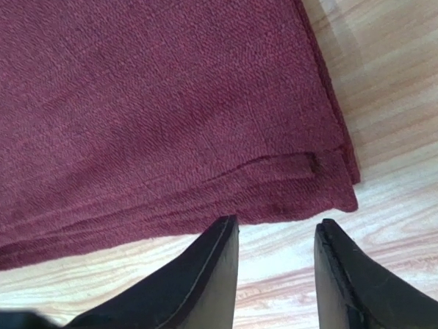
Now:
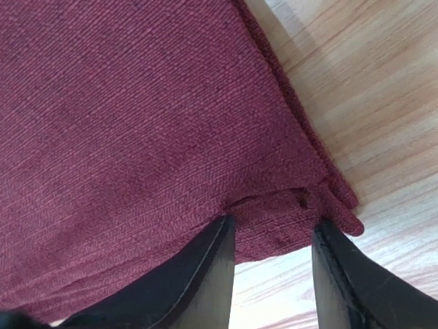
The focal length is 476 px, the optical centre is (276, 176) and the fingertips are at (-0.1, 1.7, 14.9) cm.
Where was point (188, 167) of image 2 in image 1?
[214, 122]
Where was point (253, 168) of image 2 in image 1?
[276, 129]
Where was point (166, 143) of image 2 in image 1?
[195, 98]
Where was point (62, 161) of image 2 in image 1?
[87, 103]
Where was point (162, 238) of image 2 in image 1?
[174, 187]
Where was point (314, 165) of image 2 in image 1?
[333, 132]
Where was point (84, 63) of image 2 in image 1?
[129, 12]
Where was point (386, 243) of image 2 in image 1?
[402, 200]
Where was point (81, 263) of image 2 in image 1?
[88, 204]
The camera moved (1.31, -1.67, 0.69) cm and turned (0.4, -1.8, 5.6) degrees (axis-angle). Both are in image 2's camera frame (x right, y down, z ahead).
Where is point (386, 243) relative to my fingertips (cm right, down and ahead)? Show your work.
Match in image 1: (402, 200)
Lens distortion: small
Corrected for the turn = (402, 200) rotated by (-0.4, 1.8, -5.6) degrees = (420, 190)
Parallax in y = 190 − 243 = -53 px
Pixels from centre = 190 − 176 = 14 px
Depth = (focal length × move down − pixels from centre × move ahead) ÷ parallax = (476 × (-1.67) − 14 × 0.69) ÷ (-53) = (-794.92 − 9.66) ÷ (-53) = -804.58 ÷ (-53) = 15.2 cm
Right of the camera = (x − centre x) × depth ÷ focal length = (386 − 276) × 15.2 ÷ 476 = 3.5 cm
Down from the camera = (y − centre y) × depth ÷ focal length = (243 − 176) × 15.2 ÷ 476 = 2.1 cm
Offset = (right, down, depth) − fingertips = (3.5, 2.1, 15.2) − (-0.1, 1.7, 14.9) = (3.6, 0.4, 0.3) cm
Would closing now pinch that exact spot? maybe
